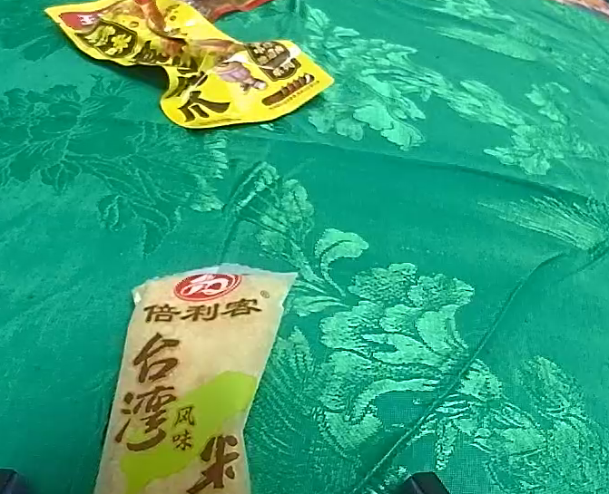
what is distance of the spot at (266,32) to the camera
Approximately 11.7in.
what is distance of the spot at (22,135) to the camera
Approximately 8.1in.
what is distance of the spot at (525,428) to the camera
Approximately 5.3in.
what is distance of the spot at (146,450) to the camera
Approximately 4.2in.
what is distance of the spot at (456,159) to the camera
Approximately 8.7in.
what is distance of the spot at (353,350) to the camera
Approximately 5.7in.
